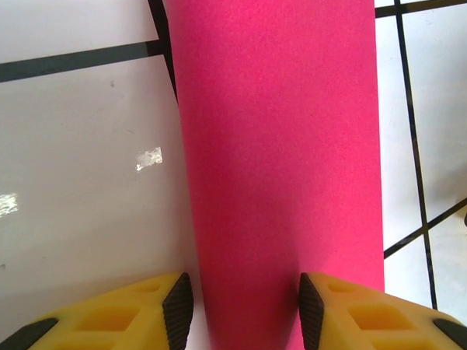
Prompt: left/right + up/down from the gripper's centerline to the pink sheet near 274,61
Answer in cm.
Response: right by 0.8; up by 6.3

Prompt: In the approach direction, what's the distance between the fingertips and the pink sheet near 274,61 in cm? Just the number.
Response: 1.6

